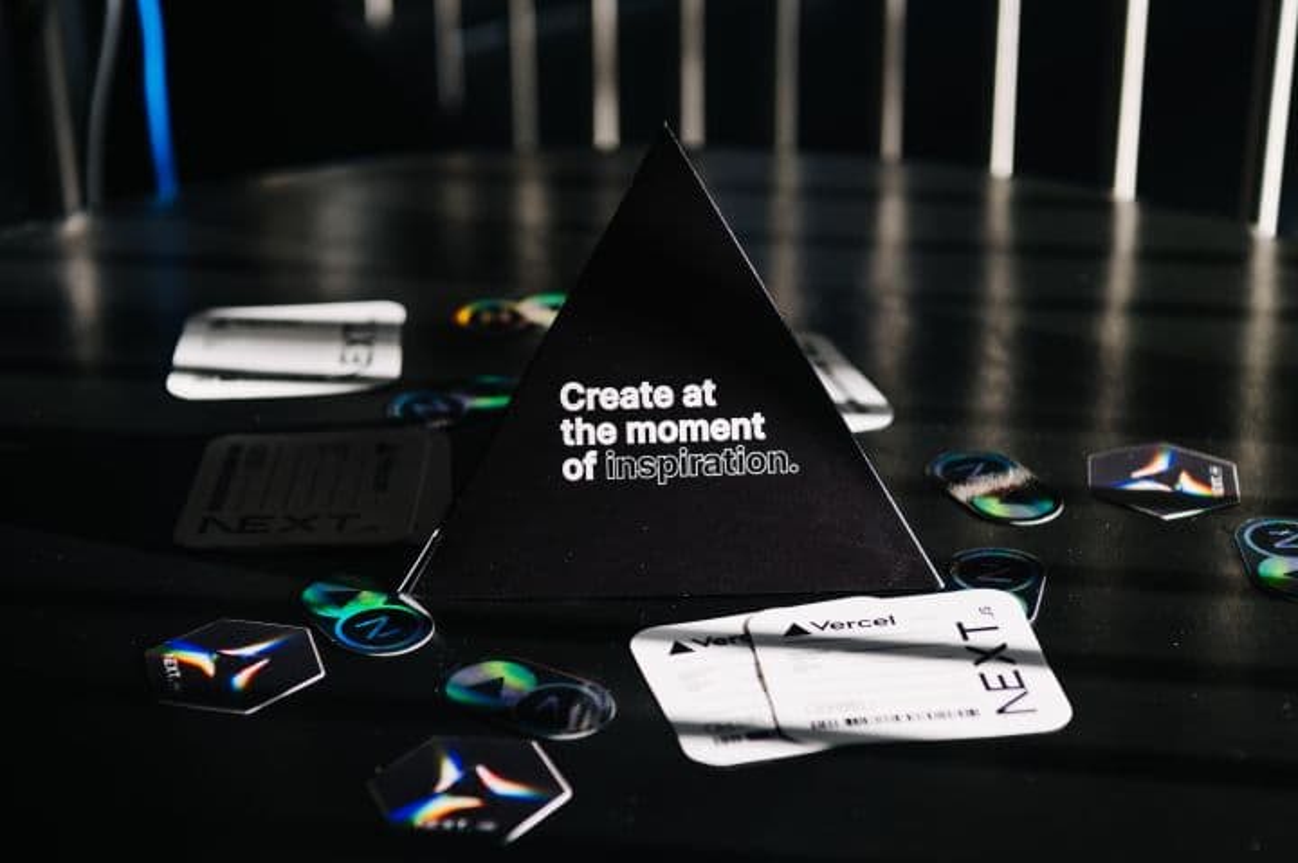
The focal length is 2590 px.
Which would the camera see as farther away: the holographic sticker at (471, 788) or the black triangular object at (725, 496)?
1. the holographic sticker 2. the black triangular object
2.
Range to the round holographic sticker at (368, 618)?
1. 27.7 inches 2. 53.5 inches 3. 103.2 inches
1.
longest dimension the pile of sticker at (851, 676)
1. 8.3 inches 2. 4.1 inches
2.
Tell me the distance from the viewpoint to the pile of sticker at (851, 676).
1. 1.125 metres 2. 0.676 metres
2.
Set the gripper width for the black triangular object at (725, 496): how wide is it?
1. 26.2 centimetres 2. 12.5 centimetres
2.
